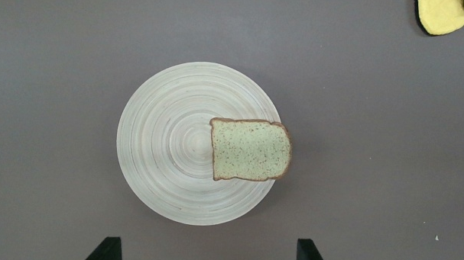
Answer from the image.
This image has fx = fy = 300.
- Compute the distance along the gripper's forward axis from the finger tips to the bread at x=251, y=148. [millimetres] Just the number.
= 360
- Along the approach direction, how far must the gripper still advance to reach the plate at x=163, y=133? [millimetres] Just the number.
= 391
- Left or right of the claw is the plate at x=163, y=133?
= left
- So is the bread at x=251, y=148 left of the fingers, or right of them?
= right
